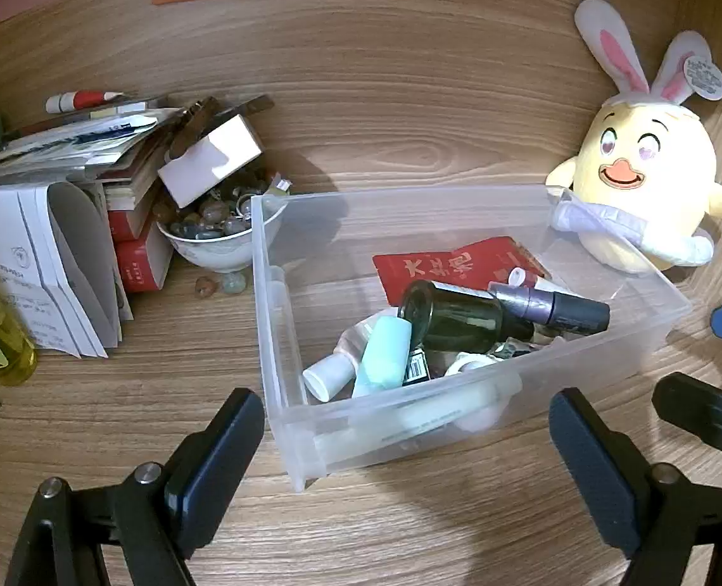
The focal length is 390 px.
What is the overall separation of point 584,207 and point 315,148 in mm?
238

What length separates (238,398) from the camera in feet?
0.341

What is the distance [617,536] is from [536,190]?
28.7cm

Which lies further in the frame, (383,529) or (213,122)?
(213,122)

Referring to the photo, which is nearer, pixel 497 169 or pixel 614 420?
pixel 614 420

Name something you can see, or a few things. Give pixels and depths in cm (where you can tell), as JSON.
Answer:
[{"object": "dark green bottle", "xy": [465, 315], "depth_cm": 22.1}, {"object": "red packet", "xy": [446, 271]}, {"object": "black cap", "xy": [584, 314], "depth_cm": 23.2}, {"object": "white box", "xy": [211, 163], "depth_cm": 24.7}, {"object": "yellow bunny-eared plush", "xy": [642, 182], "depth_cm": 25.9}, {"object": "clear plastic bin", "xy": [306, 448]}]

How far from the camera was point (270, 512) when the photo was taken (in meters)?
0.171

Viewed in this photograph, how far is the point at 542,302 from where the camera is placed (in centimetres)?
24.1

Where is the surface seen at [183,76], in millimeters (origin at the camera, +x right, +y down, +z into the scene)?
(-152, -175, 262)

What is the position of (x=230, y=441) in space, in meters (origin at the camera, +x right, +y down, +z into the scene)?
(-0.034, 0.037, 0.090)

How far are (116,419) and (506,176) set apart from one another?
0.413 metres

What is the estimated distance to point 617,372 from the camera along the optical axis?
0.217 metres

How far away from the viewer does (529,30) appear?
27.6cm

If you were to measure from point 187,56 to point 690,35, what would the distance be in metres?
0.488

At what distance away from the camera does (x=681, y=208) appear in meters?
0.243

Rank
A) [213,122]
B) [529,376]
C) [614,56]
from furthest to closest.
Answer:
[614,56], [213,122], [529,376]

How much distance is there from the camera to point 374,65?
289 millimetres

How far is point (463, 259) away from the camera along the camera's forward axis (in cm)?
29.8
